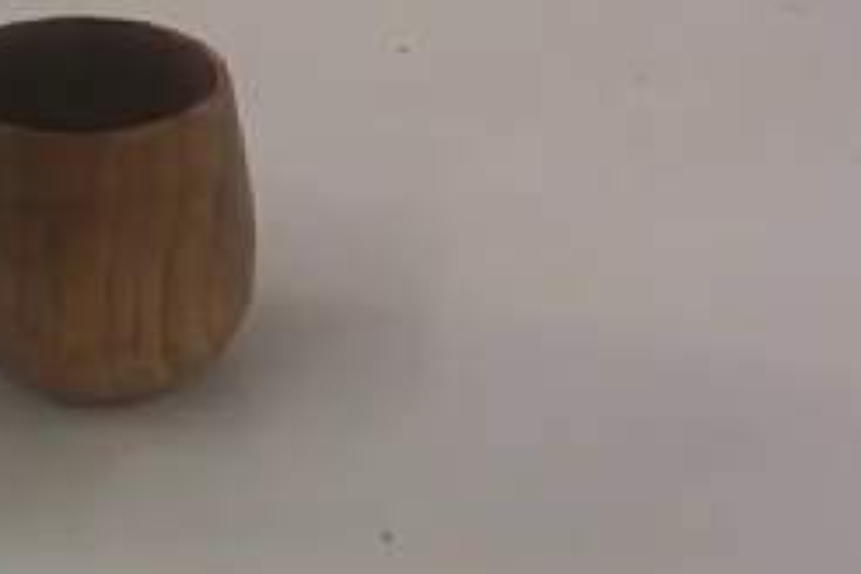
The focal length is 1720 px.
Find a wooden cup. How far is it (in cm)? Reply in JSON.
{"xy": [89, 159], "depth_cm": 41.1}
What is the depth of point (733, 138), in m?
0.626
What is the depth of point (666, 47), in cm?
69.0
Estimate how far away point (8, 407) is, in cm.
44.9
